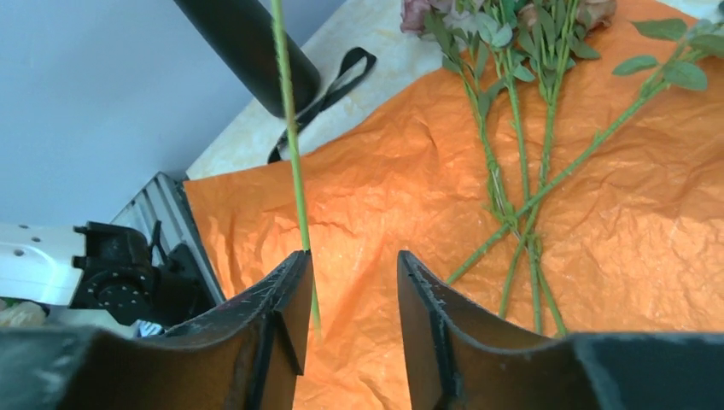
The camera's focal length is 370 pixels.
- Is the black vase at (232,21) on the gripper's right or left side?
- Left, that's it.
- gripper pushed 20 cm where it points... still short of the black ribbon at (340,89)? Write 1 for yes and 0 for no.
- 1
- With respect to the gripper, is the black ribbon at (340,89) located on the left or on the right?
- Going by the photo, left.
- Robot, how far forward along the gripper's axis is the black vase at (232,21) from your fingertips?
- Something like 38.3 cm.
